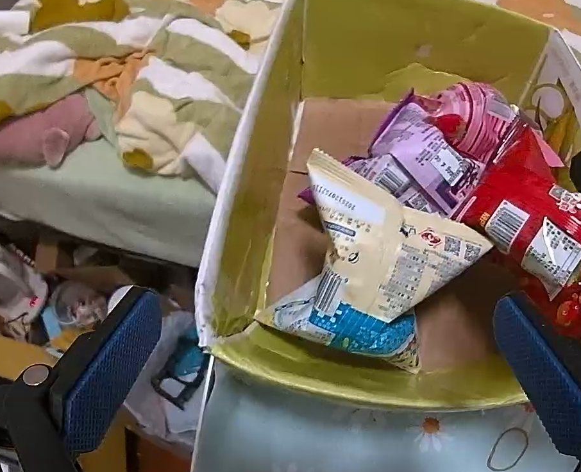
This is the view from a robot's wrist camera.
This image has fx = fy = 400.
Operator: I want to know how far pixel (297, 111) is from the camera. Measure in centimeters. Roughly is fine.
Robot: 35
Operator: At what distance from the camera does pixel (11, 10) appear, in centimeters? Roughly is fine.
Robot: 63
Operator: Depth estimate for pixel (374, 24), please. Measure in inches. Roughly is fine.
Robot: 12
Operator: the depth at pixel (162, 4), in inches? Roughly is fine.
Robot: 27
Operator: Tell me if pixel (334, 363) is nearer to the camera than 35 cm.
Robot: Yes.
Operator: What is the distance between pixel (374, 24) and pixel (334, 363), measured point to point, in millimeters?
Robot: 281
